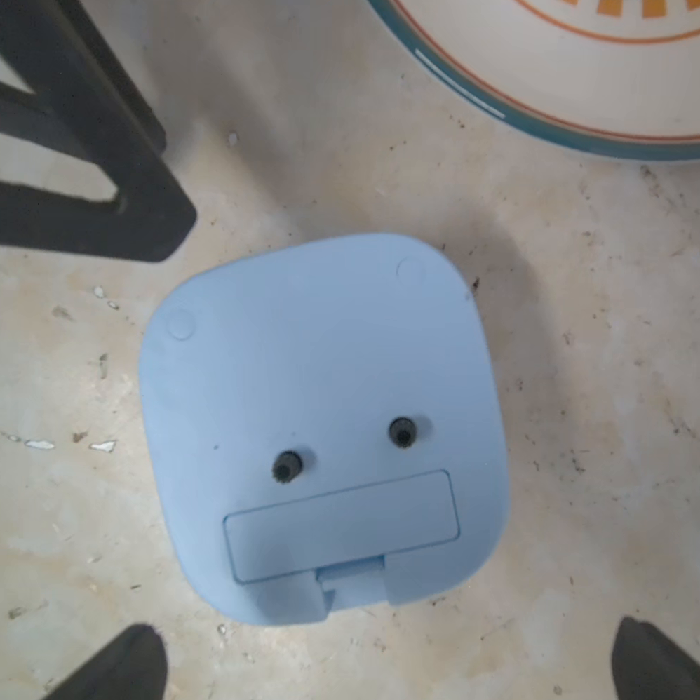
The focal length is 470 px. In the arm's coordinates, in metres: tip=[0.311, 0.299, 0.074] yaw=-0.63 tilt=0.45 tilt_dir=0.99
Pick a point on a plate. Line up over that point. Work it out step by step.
Plate: at (640, 42)
Where the gripper would land: (396, 576)
Offset right in the image ≈ 0.070 m
Offset up in the image ≈ 0.139 m
Image right, in the arm's axes = (cos(yaw), sin(yaw)) = (cos(-0.63), sin(-0.63)) = (0.808, -0.589)
Image up, in the arm's axes = (-sin(yaw), cos(yaw)) = (0.589, 0.808)
Move = offset right · image right + offset up · image up = 0.070 · (0.808, -0.589) + 0.139 · (0.589, 0.808) = (0.138, 0.071) m
Target = tip + move = (0.311, 0.299) + (0.138, 0.071) = (0.449, 0.370) m
Length of the move = √(0.138² + 0.071²) = 0.155 m
Lined up to begin with (within 0.02 m)? 0.155 ≥ 0.02, so no
